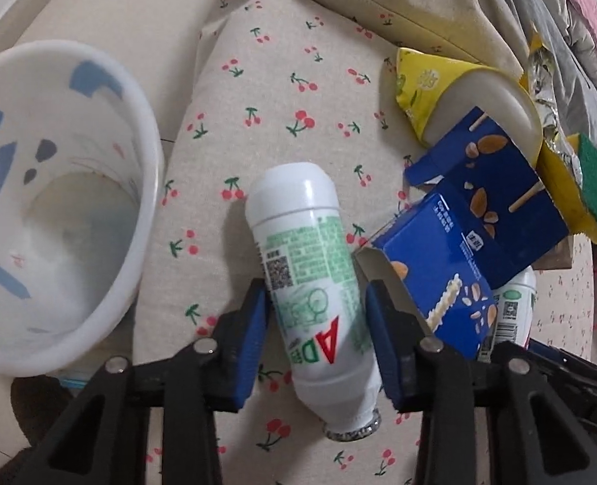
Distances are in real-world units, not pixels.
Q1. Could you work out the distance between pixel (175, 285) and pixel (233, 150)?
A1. Approximately 6.5 cm.

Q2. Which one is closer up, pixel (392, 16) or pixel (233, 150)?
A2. Pixel (233, 150).

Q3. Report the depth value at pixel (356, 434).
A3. Approximately 10.4 cm.

